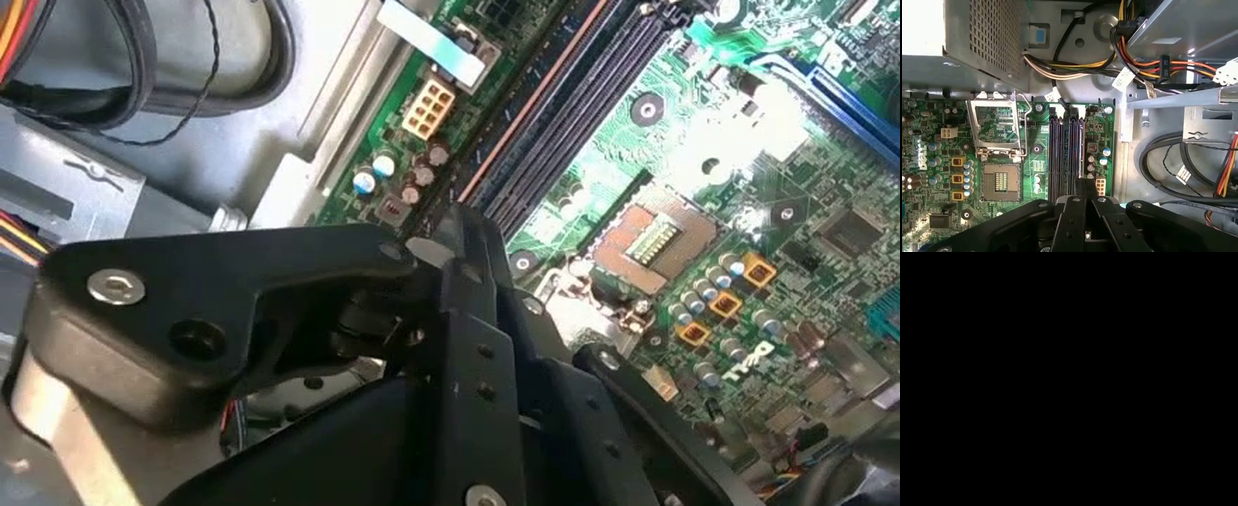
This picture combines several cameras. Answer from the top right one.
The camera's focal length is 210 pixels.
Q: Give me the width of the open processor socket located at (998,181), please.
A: 39 millimeters, roughly.
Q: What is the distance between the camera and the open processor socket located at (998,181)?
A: About 222 millimeters from the camera.
